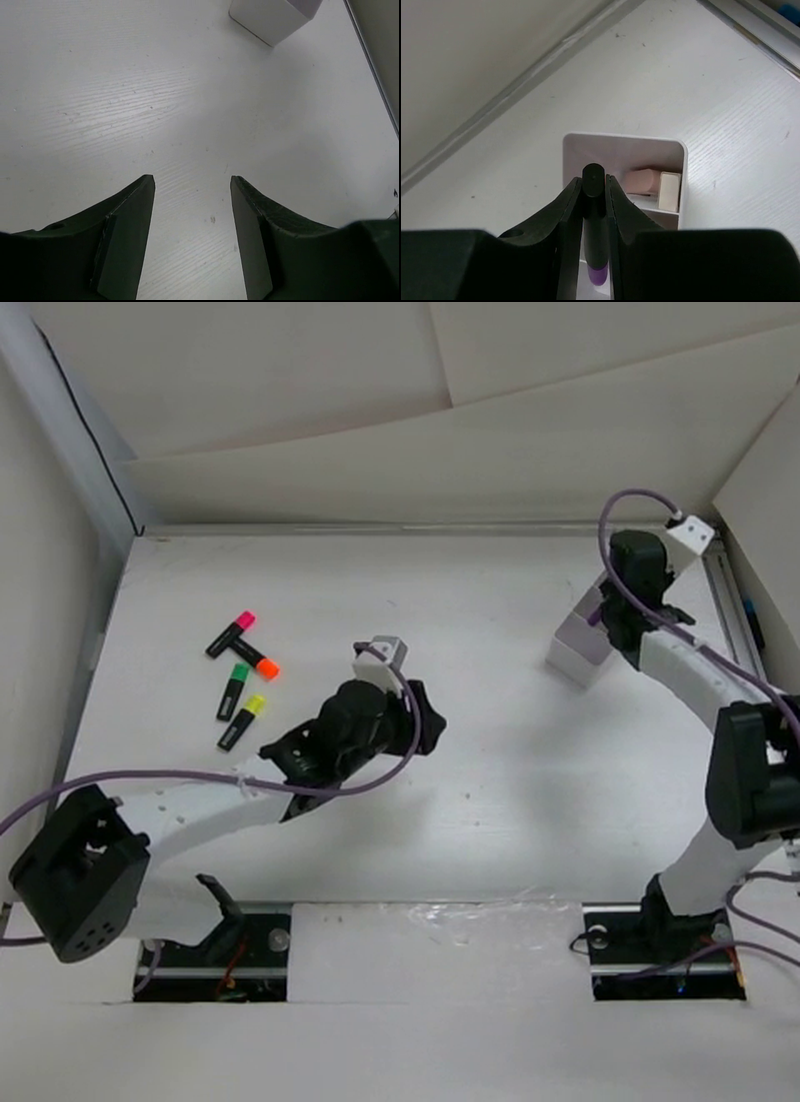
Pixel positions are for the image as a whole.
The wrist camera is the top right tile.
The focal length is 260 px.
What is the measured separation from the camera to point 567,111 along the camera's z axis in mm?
378

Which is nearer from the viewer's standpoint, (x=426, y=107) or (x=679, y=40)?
(x=679, y=40)

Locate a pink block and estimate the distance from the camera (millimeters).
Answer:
[640,181], 259 millimeters

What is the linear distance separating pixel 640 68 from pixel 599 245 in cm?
27.0

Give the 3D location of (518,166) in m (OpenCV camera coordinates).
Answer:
(-0.117, 0.024, 0.379)

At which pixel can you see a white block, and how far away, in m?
(669, 190), 0.204 m

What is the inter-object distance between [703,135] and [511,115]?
0.280 meters

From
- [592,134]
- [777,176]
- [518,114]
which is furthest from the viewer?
[518,114]

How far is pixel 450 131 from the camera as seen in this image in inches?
17.37

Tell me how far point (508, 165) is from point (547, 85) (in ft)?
0.439

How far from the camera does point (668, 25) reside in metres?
0.363

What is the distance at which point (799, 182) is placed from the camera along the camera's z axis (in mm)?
262

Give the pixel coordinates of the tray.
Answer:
[680, 153]

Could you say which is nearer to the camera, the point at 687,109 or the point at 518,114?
the point at 687,109

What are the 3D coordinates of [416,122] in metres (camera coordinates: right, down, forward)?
(-0.272, -0.041, 0.388)

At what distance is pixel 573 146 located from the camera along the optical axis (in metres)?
0.214

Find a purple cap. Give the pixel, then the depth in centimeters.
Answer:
(598, 275), 18.1 centimeters

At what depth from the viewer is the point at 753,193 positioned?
0.896 feet

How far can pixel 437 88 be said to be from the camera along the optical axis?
364 millimetres

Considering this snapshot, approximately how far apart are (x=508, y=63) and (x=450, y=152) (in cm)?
17.4

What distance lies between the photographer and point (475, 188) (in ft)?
1.288
